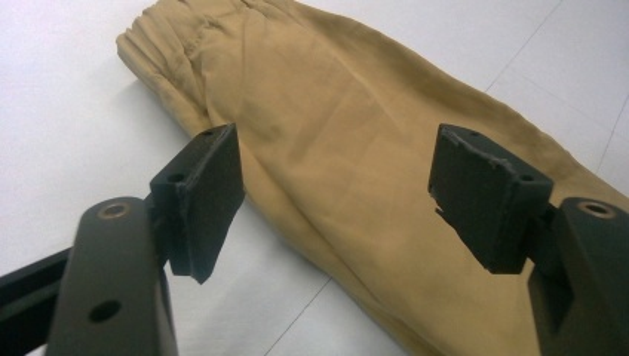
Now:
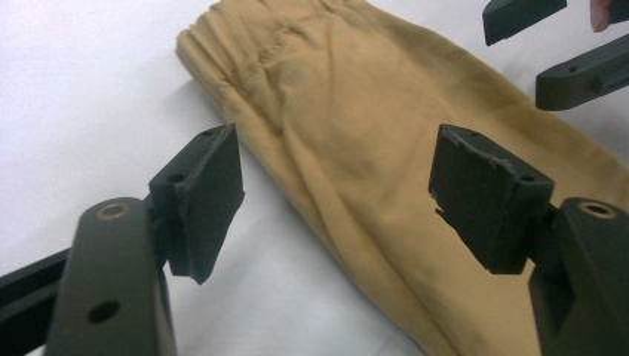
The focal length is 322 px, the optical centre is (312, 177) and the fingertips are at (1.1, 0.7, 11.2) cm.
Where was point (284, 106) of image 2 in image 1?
[205, 88]
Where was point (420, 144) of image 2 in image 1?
[333, 112]
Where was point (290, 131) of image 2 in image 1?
[212, 109]
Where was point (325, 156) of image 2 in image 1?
[242, 127]
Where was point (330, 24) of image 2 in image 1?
[247, 17]
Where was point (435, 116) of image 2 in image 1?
[350, 89]
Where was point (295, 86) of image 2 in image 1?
[213, 71]
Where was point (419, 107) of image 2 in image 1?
[331, 82]
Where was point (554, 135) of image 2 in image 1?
[467, 101]
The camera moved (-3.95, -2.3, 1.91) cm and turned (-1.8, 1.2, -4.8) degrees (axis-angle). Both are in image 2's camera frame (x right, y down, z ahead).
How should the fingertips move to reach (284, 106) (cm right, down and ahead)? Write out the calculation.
Same point in image 1: (205, 88)
Lens distortion: small
With the camera's turn undone = (205, 88) rotated by (1.8, -1.2, 4.8) degrees = (205, 67)
Shift in x = 205 - 284 = -79 px
Pixels from centre = 205 - 312 = -107 px
Depth = (focal length * move right - pixels from centre * move ahead) / shift = (322 * (-3.95) - (-107) * 1.91) / (-79) = (-1271.9 - (-204.37)) / (-79) = -1067.53 / (-79) = 13.5 cm
Right of the camera = (x - centre x) * depth / focal length = (284 - 312) * 13.5 / 322 = -1.2 cm
Down from the camera = (y - centre y) * depth / focal length = (106 - 177) * 13.5 / 322 = -3.0 cm
From the fingertips = (right, down, depth) - fingertips = (-1.2, -3.0, 13.5) - (1.1, 0.7, 11.2) = (-2.3, -3.7, 2.3) cm
Between the fingers? no
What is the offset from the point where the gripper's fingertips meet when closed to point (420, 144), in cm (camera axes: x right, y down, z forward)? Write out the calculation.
Same point in image 1: (333, 112)
Lens distortion: small
With the camera's turn undone = (333, 112) rotated by (1.8, -1.2, 4.8) degrees = (332, 103)
Shift in x = 332 - 420 = -88 px
Pixels from centre = 332 - 312 = 20 px
Depth = (focal length * move right - pixels from centre * move ahead) / shift = (322 * (-3.95) - 20 * 1.91) / (-88) = (-1271.9 - 38.2) / (-88) = -1310.1 / (-88) = 14.9 cm
Right of the camera = (x - centre x) * depth / focal length = (420 - 312) * 14.9 / 322 = 5.0 cm
Down from the camera = (y - centre y) * depth / focal length = (144 - 177) * 14.9 / 322 = -1.5 cm
From the fingertips = (right, down, depth) - fingertips = (5.0, -1.5, 14.9) - (1.1, 0.7, 11.2) = (3.9, -2.2, 3.7) cm
Between the fingers? no
